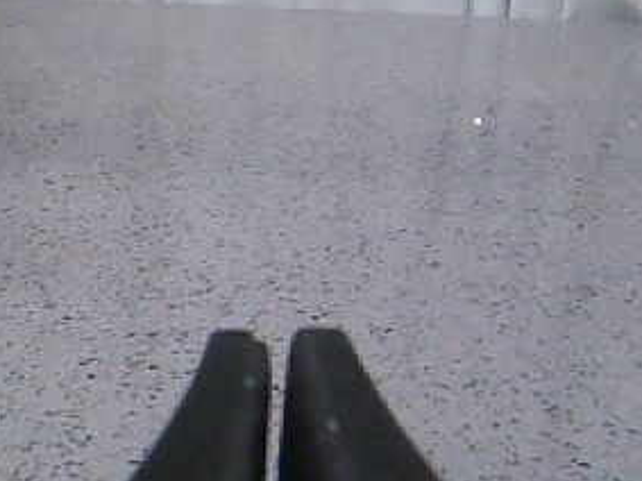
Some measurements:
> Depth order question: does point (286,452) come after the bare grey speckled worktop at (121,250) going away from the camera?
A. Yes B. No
B.
